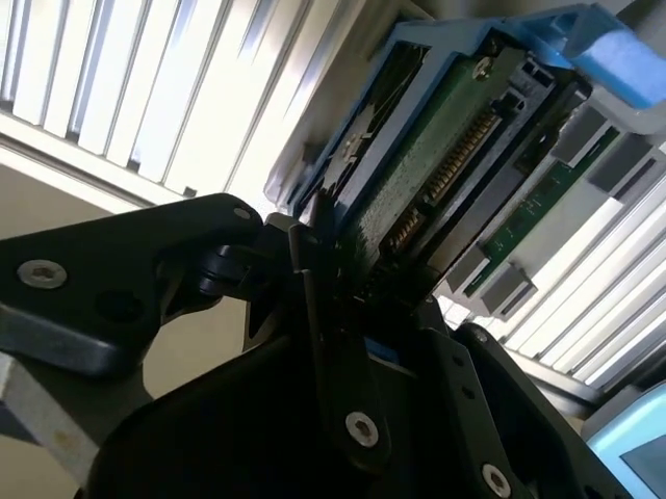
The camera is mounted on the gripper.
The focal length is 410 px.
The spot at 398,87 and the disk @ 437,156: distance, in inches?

2.5 inches.

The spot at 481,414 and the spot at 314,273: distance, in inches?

1.9 inches.

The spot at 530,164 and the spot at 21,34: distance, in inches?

11.8 inches.

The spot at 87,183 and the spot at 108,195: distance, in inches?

0.7 inches.

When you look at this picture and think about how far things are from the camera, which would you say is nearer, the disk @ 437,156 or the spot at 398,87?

The disk @ 437,156.

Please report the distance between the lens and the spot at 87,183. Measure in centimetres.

29.5 centimetres.

